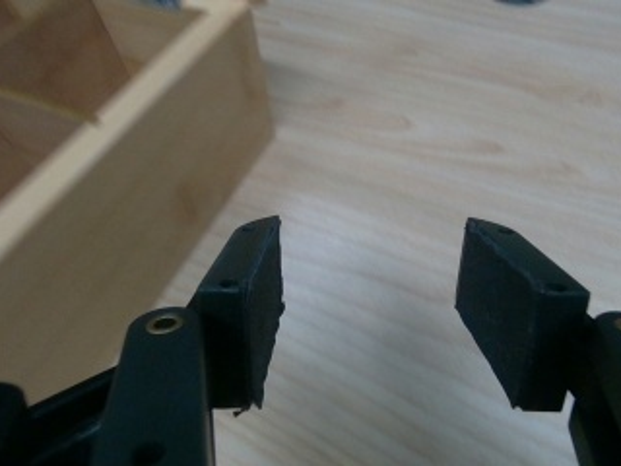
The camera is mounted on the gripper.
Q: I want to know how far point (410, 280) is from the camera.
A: ~0.179 m
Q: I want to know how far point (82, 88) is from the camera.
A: ~0.203 m
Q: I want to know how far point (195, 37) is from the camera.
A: ~0.158 m
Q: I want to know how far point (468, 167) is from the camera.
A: ~0.210 m
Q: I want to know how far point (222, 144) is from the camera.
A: ~0.188 m
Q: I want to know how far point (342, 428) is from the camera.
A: ~0.150 m
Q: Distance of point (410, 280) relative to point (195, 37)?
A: ~0.128 m
